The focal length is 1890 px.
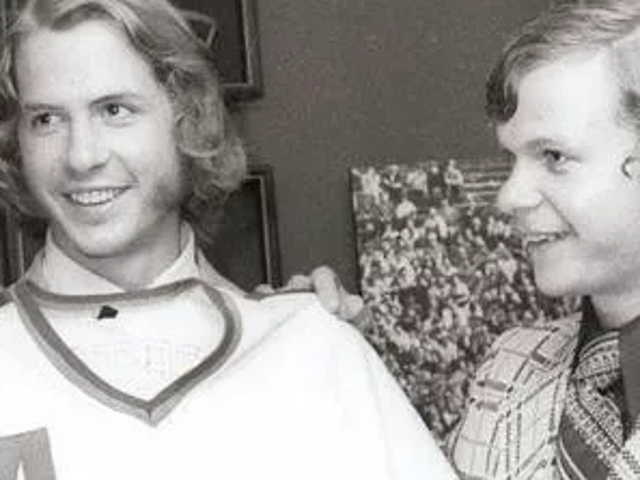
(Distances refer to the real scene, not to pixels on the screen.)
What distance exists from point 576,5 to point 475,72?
1135mm

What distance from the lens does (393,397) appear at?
8.12ft

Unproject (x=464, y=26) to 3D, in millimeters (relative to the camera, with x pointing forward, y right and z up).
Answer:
(3602, 265, 395)

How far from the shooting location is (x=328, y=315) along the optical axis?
2529mm

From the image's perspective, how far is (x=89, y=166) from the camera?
239cm

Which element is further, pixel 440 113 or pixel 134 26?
pixel 440 113

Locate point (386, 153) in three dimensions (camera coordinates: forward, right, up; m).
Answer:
(3.55, 0.12, 0.16)

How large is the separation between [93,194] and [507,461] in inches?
25.1

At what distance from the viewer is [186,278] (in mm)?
2491

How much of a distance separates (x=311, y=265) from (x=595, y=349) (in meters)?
1.13

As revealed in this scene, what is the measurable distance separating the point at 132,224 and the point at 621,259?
61 cm

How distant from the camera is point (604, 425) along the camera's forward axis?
7.90 feet

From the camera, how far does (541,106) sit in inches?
94.7

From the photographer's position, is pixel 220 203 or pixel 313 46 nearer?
pixel 220 203

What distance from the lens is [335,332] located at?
2.50 m

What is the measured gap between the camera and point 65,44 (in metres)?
2.43

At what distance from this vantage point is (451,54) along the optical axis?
360cm

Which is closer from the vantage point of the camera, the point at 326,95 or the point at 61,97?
the point at 61,97

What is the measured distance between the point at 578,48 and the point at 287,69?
1.18 m

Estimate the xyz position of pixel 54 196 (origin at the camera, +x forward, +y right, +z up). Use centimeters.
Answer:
(242, -34, 6)

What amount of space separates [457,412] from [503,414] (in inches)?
38.2
